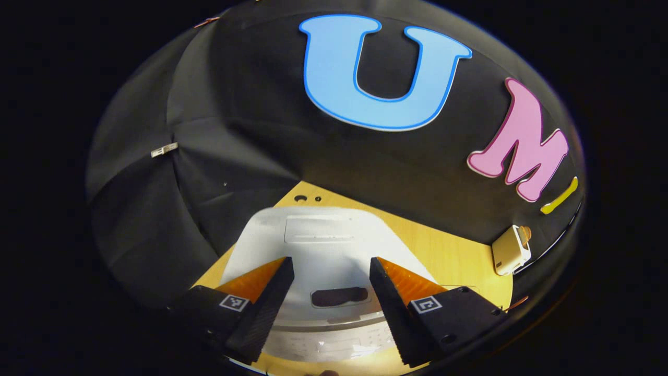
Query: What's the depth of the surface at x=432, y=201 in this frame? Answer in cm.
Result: 43.5 centimeters
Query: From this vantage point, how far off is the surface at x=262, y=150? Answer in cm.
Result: 50.1 centimeters
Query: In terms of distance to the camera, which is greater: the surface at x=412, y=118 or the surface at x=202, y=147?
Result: The surface at x=202, y=147
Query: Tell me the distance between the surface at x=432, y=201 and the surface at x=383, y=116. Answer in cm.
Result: 31.3 centimeters
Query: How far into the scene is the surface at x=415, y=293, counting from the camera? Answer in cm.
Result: 8.3 centimeters
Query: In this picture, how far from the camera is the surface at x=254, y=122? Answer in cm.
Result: 40.9 centimeters
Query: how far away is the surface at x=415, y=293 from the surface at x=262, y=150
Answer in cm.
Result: 56.4 centimeters
